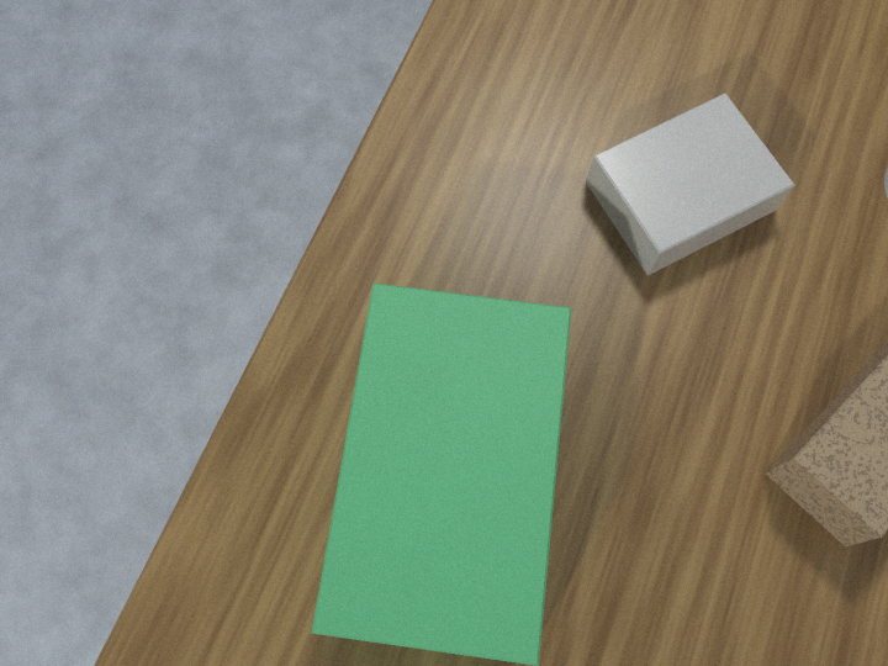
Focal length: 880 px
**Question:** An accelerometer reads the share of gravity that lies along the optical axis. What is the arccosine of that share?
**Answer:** Roughly 20 deg.

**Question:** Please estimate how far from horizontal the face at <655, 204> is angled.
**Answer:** Roughly 0 deg.

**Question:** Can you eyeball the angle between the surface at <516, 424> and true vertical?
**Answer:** Roughly 90 deg.

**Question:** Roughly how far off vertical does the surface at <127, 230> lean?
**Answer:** Roughly 90 deg.

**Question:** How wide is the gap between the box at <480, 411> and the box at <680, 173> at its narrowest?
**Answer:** Roughly 54 mm.

